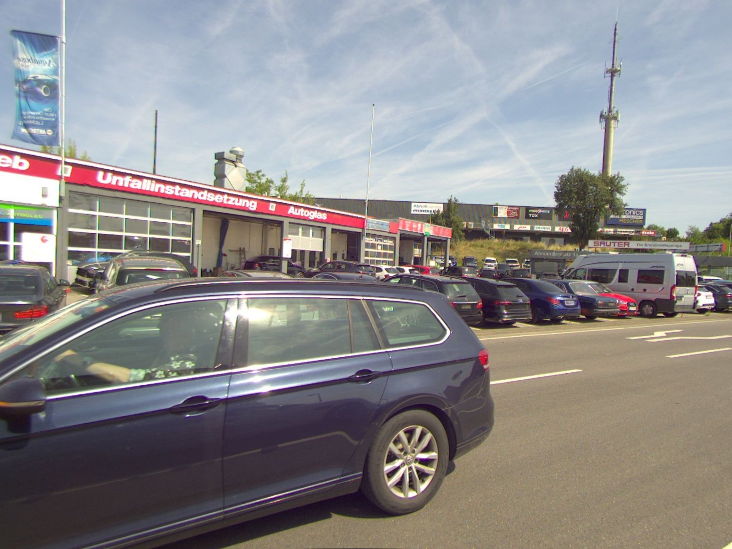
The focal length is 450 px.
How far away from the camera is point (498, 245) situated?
75.8 m

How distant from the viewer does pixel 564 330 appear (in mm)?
12665

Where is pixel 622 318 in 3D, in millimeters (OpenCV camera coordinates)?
(9049, 1479, 16080)

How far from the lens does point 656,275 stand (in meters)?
19.2

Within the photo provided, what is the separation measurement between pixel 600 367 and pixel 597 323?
7980 millimetres

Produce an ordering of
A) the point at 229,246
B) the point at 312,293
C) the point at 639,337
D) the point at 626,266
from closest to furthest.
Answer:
the point at 312,293
the point at 639,337
the point at 626,266
the point at 229,246

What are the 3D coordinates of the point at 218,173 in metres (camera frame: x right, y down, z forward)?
(-12.28, -8.08, 37.36)

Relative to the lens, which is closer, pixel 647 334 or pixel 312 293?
pixel 312 293

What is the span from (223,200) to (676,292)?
2074 cm

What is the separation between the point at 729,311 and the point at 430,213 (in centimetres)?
5683

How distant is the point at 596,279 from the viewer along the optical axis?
69.8 ft

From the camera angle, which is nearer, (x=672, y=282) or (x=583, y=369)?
(x=583, y=369)

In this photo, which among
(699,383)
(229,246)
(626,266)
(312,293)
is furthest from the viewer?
(229,246)

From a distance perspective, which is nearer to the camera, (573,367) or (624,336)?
(573,367)

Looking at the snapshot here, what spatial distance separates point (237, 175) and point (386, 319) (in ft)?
120

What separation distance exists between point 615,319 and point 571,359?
345 inches

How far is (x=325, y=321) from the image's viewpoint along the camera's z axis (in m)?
2.97

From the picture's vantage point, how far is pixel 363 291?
9.81 feet

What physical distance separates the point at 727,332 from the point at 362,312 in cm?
1464

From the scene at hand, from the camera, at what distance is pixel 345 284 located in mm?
2846

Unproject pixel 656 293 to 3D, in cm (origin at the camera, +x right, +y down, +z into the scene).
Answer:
(1216, 74, 1913)

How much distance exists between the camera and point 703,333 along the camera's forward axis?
1303cm

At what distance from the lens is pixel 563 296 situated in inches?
594
